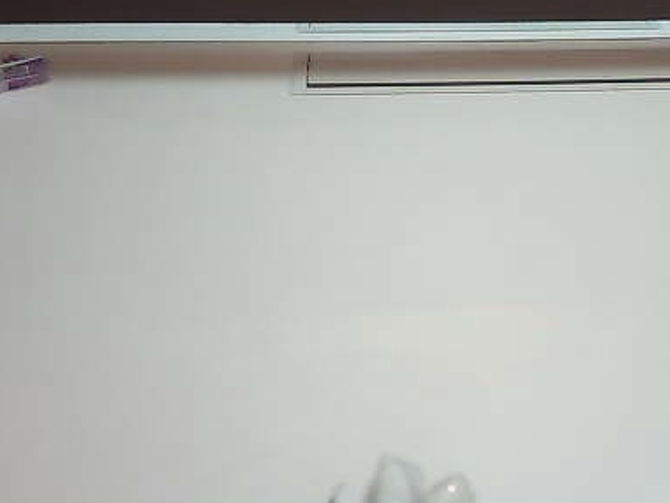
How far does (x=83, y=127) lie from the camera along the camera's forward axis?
0.633m

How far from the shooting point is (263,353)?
0.383m

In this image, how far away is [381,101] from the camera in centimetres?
67.1

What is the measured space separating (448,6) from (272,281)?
0.459 m

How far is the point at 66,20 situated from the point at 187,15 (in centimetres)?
11.5

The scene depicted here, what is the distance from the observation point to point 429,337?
1.270 ft

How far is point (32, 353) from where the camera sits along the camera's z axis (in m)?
0.393

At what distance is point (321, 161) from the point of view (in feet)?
1.863

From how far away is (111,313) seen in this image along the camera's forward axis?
16.52 inches

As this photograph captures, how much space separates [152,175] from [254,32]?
0.994 feet

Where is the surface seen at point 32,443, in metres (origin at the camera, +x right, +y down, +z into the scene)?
(-0.120, 0.077, 0.342)

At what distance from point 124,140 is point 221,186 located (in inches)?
4.55

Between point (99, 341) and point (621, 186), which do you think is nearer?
point (99, 341)

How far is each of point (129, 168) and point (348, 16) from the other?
325mm

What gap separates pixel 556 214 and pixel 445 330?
14.4 centimetres

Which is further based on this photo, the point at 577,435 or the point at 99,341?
the point at 99,341

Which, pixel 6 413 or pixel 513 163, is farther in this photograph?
pixel 513 163

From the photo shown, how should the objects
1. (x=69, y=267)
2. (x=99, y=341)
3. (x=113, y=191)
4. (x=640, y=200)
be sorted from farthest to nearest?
(x=113, y=191)
(x=640, y=200)
(x=69, y=267)
(x=99, y=341)

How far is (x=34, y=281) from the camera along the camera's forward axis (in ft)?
1.471

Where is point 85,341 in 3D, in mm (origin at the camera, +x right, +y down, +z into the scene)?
(-117, 42, 400)

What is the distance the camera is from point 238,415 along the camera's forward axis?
0.348m

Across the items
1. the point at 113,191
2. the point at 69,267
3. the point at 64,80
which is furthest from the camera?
the point at 64,80

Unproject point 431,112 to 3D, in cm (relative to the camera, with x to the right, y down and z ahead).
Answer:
(7.8, -11.4, 64.8)
